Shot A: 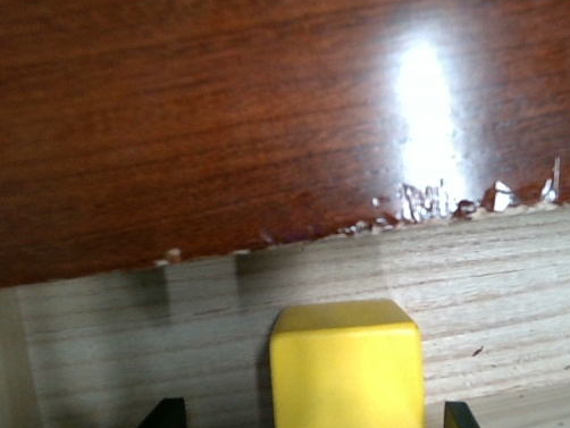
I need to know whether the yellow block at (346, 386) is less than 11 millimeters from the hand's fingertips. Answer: no
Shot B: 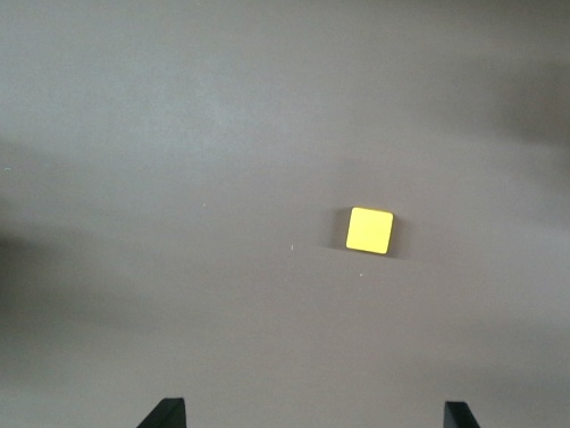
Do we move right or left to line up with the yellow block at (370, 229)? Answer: right
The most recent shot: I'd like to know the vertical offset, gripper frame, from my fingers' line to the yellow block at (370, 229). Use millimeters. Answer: 44 millimeters up
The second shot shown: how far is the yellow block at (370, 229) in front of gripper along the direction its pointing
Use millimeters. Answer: 380 millimeters
